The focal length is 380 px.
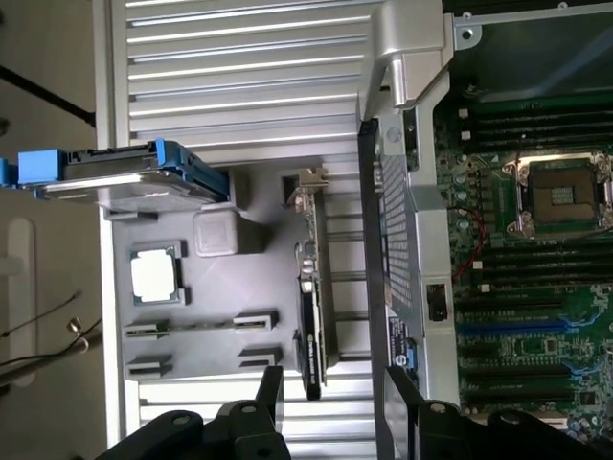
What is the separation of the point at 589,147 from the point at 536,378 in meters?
0.21

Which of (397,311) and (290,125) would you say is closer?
(397,311)

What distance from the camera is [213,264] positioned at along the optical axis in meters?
0.38

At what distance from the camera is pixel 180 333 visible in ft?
1.24

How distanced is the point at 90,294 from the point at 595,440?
4.512ft

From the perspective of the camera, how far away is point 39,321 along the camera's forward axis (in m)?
1.29

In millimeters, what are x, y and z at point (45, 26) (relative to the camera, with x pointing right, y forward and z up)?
(-938, 1344, 750)

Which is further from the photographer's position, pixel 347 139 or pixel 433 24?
pixel 347 139

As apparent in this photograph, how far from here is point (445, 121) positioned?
1.138 ft

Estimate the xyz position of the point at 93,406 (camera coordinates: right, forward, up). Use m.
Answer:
(-0.721, 1.266, -0.585)

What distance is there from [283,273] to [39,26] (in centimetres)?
156.6

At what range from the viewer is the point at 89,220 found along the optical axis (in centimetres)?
129.2

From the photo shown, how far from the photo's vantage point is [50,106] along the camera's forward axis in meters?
1.32

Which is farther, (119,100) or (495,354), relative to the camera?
(119,100)

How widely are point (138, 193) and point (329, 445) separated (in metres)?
0.29

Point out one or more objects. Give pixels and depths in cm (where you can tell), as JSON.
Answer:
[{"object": "case", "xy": [395, 240]}, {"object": "grey tray", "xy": [211, 299], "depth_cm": 37.8}]

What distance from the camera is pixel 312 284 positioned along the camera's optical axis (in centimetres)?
28.9

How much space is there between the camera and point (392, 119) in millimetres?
219
